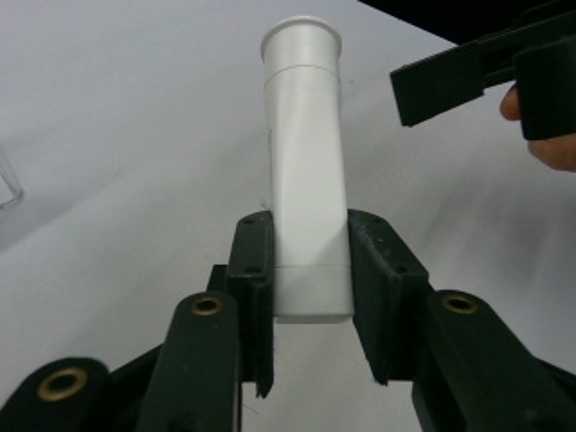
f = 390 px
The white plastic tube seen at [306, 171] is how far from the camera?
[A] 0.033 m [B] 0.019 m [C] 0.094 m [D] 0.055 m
[C]
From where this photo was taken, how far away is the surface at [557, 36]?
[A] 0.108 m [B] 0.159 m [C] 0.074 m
[B]
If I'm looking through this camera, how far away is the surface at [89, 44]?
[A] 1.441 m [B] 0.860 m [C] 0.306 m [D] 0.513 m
[C]
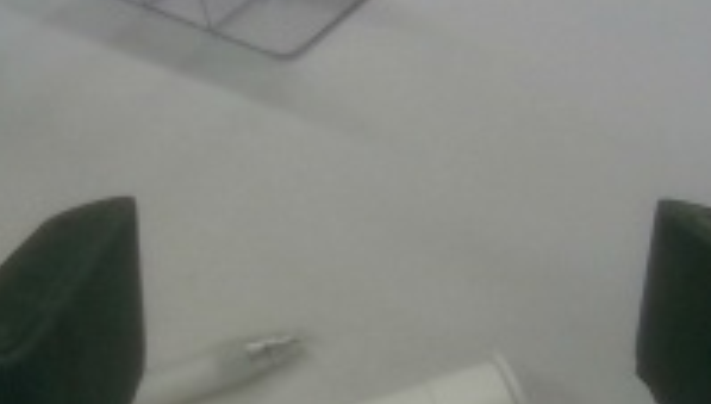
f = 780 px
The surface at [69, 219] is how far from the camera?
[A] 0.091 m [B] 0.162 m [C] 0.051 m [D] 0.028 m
[A]
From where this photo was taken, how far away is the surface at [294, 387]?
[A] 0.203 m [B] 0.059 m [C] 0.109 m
[A]
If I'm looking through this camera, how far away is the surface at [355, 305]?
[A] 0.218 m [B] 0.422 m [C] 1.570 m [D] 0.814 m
[A]
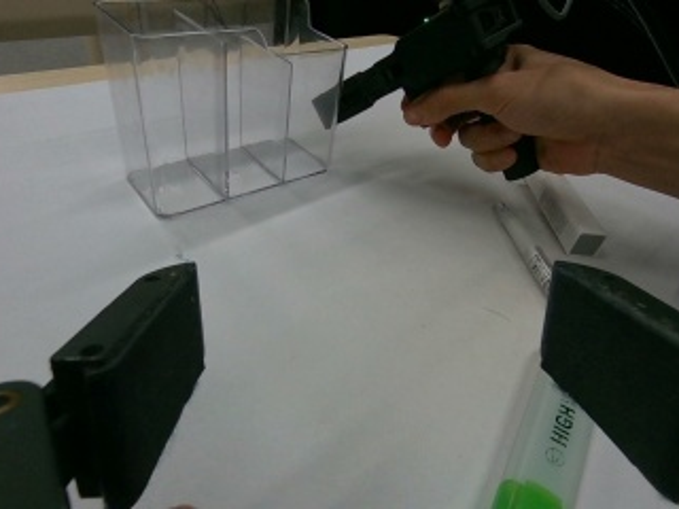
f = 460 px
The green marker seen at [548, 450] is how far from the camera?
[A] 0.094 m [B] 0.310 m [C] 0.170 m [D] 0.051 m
[C]
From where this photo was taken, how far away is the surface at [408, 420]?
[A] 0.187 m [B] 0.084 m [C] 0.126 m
[A]
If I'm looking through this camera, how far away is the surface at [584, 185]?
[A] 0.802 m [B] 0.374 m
[B]
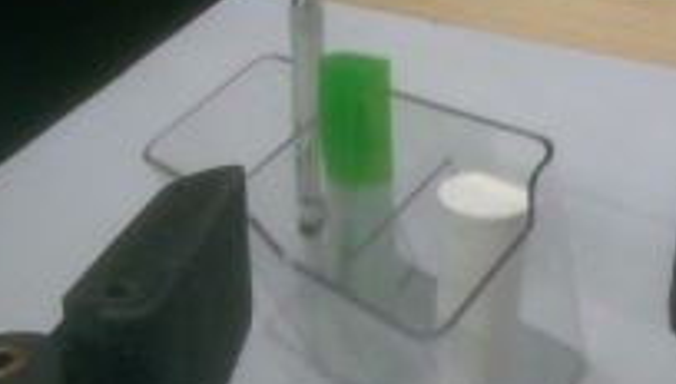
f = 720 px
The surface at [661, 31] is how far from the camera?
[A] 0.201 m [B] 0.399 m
[B]
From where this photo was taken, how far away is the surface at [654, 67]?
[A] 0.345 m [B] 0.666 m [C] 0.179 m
[A]
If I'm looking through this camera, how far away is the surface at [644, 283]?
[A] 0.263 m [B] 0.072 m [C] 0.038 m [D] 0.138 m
[A]
